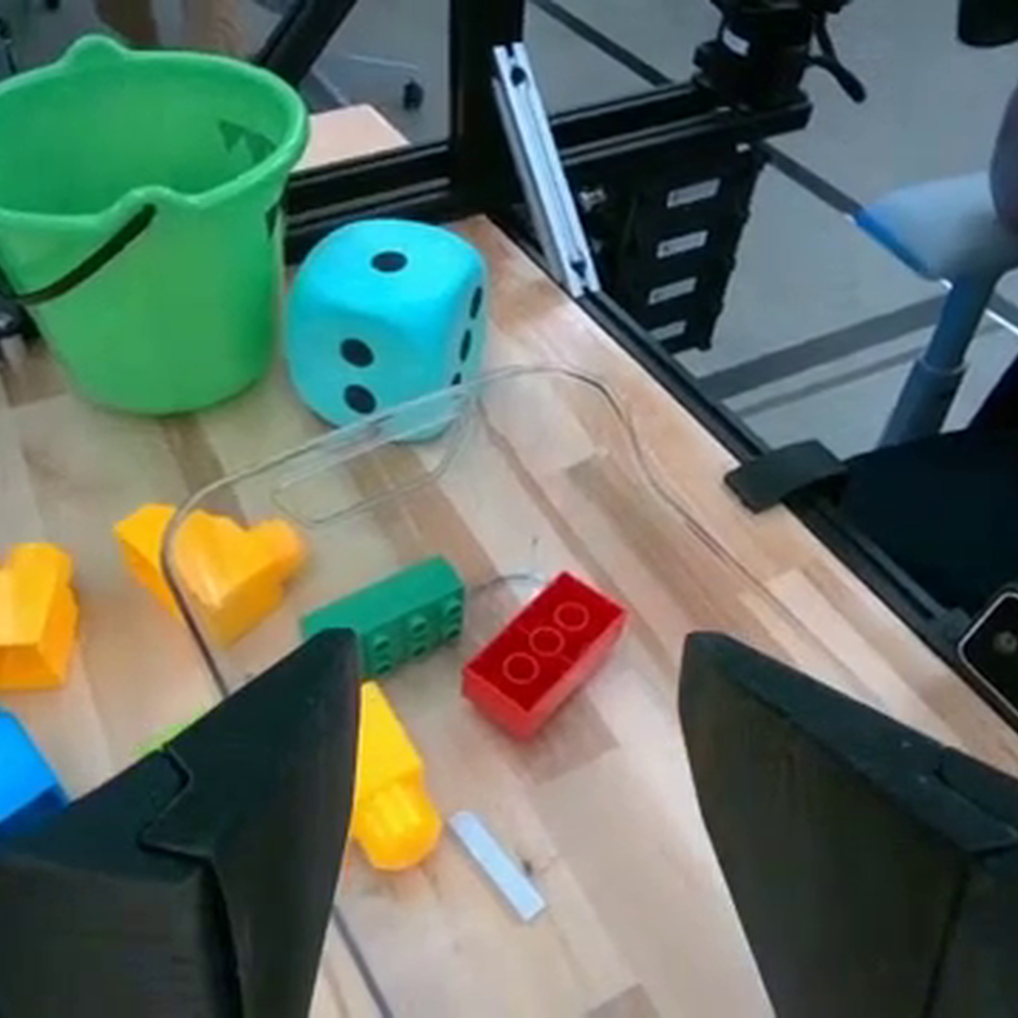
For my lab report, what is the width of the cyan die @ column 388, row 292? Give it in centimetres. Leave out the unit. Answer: 10
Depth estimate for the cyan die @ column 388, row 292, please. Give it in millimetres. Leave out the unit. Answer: 416
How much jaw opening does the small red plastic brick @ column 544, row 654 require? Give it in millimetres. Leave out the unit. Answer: 36
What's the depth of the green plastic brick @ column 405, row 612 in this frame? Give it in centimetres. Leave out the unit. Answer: 35
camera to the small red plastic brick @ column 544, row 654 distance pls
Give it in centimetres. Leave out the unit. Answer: 35
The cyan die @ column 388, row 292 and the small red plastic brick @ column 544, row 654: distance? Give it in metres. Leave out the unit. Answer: 0.18
